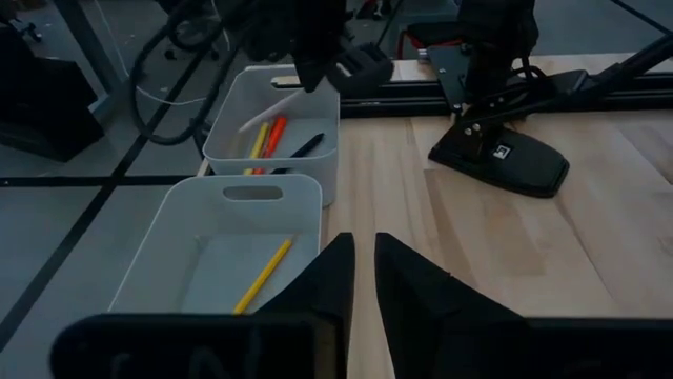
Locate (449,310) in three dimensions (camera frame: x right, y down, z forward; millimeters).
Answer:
(20, 21, 60)

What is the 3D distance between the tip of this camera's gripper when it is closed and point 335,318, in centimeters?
5.3

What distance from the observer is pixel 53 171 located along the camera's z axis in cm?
174.5

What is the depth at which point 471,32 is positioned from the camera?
417mm

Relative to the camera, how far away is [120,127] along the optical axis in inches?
78.83

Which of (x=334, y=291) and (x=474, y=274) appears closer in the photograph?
(x=334, y=291)

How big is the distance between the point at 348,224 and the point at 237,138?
18.4 centimetres

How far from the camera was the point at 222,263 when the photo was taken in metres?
0.335

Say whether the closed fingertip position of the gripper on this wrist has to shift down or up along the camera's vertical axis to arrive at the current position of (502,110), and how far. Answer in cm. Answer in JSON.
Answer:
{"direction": "up", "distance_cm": 10.6}

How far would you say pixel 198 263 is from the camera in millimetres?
335

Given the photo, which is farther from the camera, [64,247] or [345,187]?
[64,247]

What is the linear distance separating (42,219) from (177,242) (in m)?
1.697

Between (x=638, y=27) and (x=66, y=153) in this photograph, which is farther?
(x=638, y=27)

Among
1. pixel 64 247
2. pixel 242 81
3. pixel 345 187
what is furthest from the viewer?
pixel 64 247

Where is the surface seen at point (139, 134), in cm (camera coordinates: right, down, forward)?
(-115.0, -33.6, 195.1)

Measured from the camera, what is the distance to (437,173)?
41.9 cm

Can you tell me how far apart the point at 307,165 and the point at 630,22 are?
360.9 cm

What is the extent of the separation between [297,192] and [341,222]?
7.6 cm

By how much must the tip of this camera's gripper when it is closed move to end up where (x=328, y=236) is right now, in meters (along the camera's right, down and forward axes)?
(-0.021, 0.027, 0.251)

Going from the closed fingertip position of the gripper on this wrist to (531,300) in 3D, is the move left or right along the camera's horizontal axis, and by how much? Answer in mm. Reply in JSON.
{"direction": "right", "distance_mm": 161}

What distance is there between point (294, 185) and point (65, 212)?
1725 millimetres

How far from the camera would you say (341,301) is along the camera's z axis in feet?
0.211

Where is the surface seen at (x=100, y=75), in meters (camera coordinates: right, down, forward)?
(-1.485, -0.730, 2.100)

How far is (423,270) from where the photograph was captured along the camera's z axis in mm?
77

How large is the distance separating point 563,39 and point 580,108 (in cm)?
265.8

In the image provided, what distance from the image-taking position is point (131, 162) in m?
1.772

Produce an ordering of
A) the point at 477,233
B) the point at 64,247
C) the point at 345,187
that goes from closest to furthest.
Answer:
the point at 477,233, the point at 345,187, the point at 64,247
